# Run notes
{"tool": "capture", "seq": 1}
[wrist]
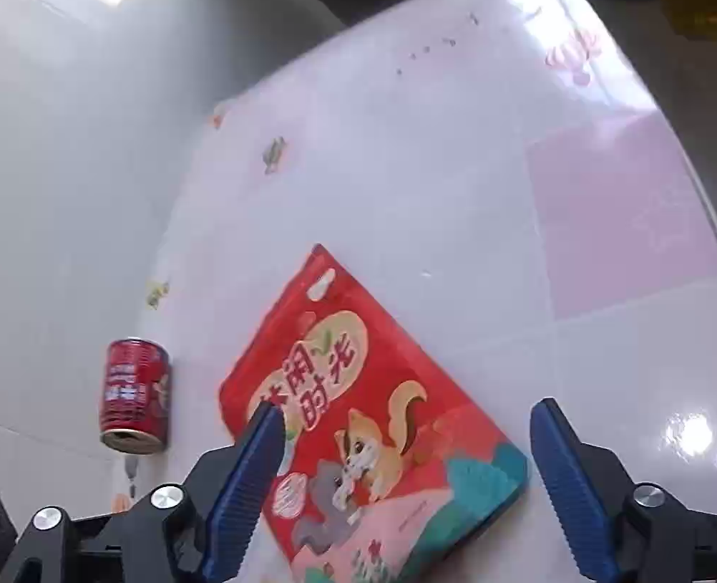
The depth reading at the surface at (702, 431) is 0.103 meters.
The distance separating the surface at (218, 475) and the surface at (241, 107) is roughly 0.592 meters.
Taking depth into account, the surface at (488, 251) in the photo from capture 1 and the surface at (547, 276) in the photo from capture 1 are 0.034 meters apart.
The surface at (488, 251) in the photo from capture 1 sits 0.193 meters from the camera.
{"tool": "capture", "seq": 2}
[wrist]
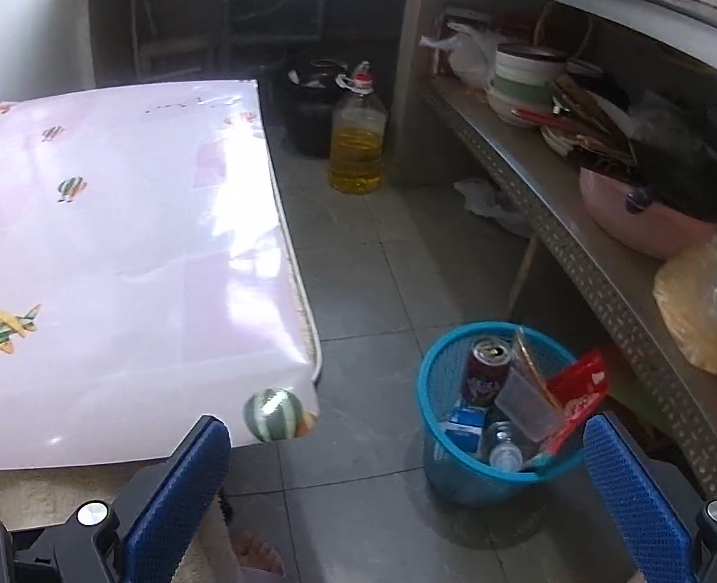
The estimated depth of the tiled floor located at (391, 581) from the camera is 0.547 meters.
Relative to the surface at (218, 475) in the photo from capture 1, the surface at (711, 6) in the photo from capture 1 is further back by 0.443 meters.
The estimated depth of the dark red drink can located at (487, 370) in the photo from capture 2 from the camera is 0.596 meters.
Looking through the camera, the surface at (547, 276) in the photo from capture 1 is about 0.167 meters away.
